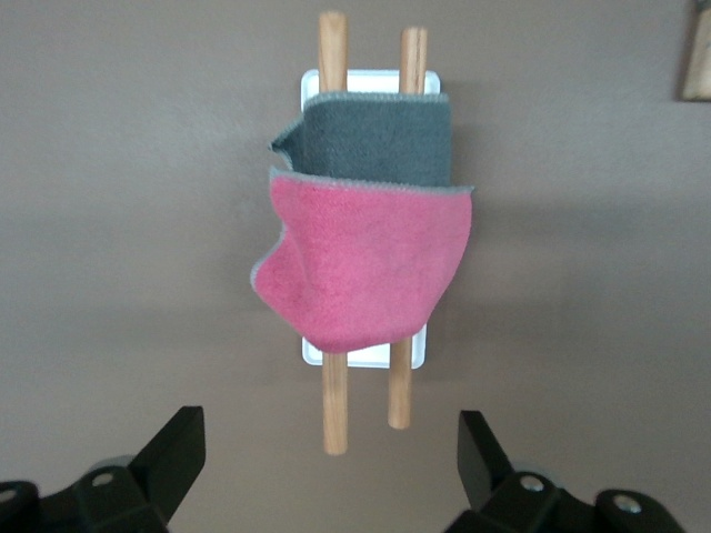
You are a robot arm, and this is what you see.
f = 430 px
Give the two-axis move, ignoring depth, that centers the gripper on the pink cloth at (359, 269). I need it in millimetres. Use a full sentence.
The lateral and vertical move bringing the gripper in line with the pink cloth is 10 mm right and 57 mm up.
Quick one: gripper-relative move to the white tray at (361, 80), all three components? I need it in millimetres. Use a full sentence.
I can touch the white tray at (361, 80) with my fingertips by moving 12 mm right, 194 mm up and 185 mm forward.
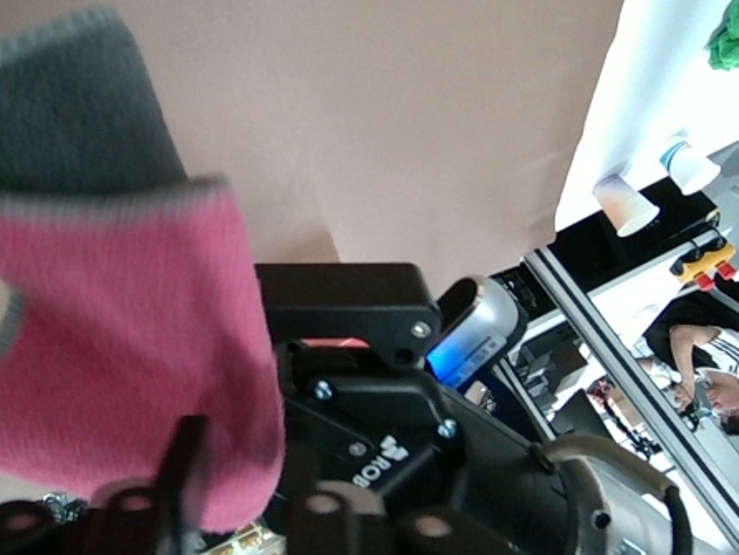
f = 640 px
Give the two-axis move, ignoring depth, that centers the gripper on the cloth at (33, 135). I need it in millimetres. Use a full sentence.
The lateral and vertical move bringing the gripper in line with the cloth at (33, 135) is 45 mm left and 86 mm up.
